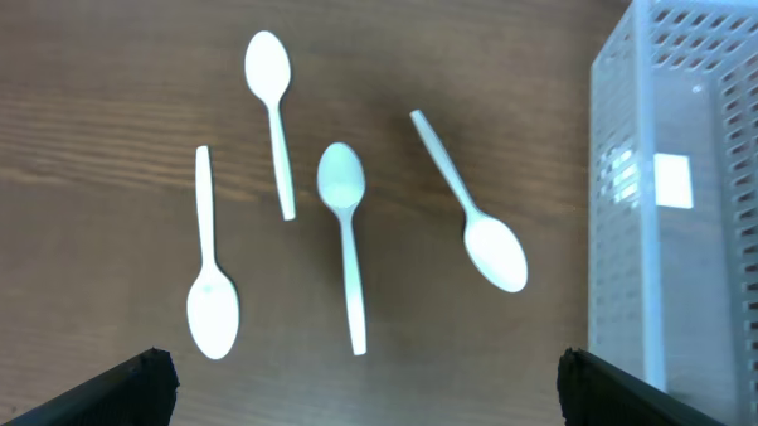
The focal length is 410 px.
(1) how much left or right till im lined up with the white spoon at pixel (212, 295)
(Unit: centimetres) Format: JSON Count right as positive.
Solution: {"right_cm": -11.2}
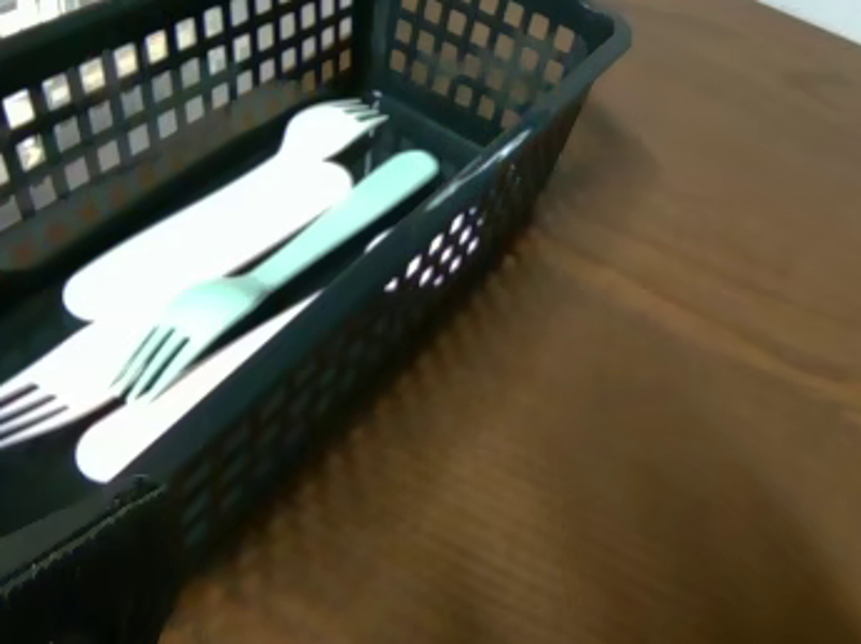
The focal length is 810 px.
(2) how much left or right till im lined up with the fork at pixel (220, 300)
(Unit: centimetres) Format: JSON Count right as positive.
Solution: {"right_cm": -10.5}
